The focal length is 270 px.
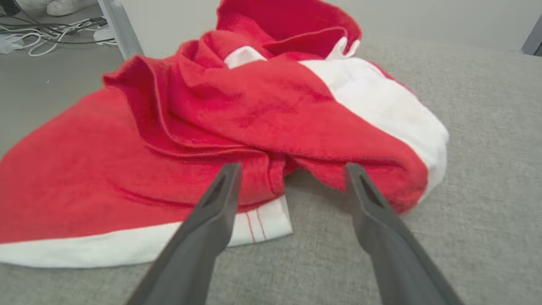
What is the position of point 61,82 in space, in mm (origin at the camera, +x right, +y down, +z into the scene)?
(-733, -245, 1001)

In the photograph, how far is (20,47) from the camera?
1212 millimetres

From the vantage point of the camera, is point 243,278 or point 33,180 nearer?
point 243,278

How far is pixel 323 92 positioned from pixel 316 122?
1.8 cm

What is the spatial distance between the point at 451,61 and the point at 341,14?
0.129 metres

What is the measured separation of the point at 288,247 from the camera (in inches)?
4.85

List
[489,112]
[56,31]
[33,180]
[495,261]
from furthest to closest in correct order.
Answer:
[56,31] → [489,112] → [33,180] → [495,261]

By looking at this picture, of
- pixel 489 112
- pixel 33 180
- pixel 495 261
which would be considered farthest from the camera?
pixel 489 112

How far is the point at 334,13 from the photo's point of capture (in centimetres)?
17.7

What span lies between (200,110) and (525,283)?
0.163 m

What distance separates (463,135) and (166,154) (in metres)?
0.172

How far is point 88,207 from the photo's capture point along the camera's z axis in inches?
5.23

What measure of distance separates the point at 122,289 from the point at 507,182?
0.644 ft

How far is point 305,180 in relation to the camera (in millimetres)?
145

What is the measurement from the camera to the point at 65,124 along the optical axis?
15.1 cm

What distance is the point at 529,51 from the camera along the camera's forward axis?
46.1cm

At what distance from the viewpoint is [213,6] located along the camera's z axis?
66.0 cm

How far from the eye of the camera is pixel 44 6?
137.0cm

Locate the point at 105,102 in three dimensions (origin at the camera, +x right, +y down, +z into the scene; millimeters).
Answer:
(-90, -27, 155)

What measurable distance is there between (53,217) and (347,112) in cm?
14.5

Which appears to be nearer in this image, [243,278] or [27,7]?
[243,278]

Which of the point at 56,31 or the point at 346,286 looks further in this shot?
the point at 56,31

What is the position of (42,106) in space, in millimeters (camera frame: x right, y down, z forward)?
(-736, -149, 920)
